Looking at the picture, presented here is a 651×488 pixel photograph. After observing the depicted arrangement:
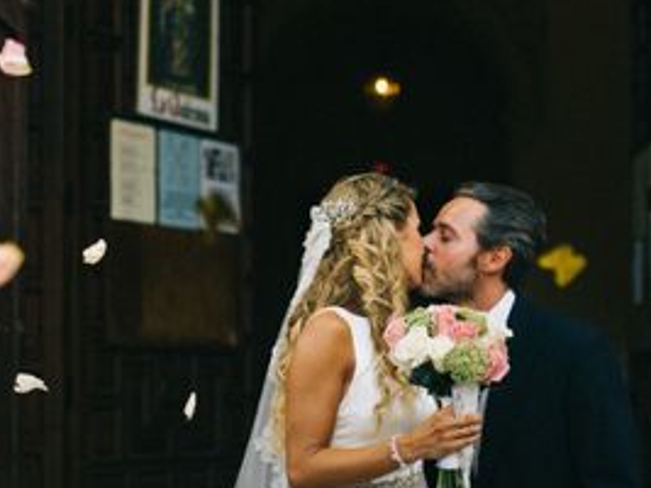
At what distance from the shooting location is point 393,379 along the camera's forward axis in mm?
4259

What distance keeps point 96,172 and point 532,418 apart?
175 inches

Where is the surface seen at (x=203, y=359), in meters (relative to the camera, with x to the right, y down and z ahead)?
(-0.58, 0.55, 9.15)

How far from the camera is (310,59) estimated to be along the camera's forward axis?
56.0 ft

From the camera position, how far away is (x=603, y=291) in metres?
14.9

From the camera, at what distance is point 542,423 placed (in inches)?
177

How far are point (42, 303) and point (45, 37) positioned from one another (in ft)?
3.84

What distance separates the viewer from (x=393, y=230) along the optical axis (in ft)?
14.4

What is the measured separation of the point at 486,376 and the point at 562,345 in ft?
1.79

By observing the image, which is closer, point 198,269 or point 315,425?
point 315,425

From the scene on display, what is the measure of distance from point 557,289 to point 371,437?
1097 cm

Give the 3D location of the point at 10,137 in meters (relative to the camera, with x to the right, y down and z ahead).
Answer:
(-1.10, -0.37, 6.82)

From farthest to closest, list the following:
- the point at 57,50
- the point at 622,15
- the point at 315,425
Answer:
the point at 622,15 → the point at 57,50 → the point at 315,425

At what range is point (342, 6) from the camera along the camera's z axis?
16230 millimetres

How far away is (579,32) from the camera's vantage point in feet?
51.4

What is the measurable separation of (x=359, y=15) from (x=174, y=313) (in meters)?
8.19

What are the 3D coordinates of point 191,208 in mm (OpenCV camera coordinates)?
(-624, -165, 9032)

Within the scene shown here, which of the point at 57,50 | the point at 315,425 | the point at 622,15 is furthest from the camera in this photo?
the point at 622,15

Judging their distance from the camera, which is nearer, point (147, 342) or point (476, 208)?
point (476, 208)

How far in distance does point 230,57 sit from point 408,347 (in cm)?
543

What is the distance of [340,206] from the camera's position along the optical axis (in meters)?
4.40

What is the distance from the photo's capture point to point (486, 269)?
4636 millimetres

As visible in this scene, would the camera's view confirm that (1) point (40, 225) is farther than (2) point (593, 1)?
No
